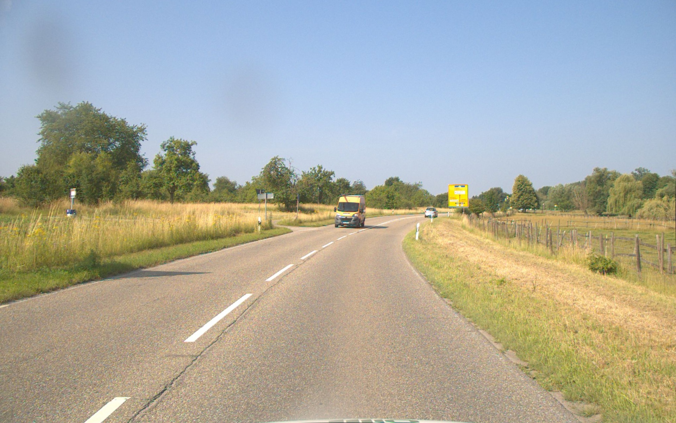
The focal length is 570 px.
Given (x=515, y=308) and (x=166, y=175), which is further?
(x=166, y=175)

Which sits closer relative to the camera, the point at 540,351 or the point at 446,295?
the point at 540,351

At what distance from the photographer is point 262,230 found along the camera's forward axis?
3107 centimetres

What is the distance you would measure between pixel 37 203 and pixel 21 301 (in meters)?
47.1

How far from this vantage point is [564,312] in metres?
8.73

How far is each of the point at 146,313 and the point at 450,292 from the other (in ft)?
18.3

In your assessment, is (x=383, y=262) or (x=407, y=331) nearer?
(x=407, y=331)

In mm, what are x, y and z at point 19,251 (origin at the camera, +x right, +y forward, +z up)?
(-8123, 14265, -1032)

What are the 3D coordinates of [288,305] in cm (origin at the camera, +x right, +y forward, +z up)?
(-89, 925, -151)

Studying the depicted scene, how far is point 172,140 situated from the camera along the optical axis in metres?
66.2

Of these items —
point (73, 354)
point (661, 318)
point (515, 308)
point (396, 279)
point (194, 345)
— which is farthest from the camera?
point (396, 279)

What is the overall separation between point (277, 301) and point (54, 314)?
3.37 meters

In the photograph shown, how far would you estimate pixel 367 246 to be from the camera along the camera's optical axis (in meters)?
25.4

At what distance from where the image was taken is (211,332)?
23.0ft

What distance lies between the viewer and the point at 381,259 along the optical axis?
18.8 meters

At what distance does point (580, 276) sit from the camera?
1703cm

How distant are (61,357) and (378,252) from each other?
666 inches

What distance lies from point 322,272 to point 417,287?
11.6 feet

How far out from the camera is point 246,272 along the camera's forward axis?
562 inches

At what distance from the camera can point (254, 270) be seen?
14.7 metres

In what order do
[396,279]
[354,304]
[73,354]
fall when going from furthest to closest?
[396,279] → [354,304] → [73,354]

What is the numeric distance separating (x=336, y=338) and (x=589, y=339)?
2933 millimetres

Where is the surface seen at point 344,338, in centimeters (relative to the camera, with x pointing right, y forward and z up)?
(2, 682, -149)
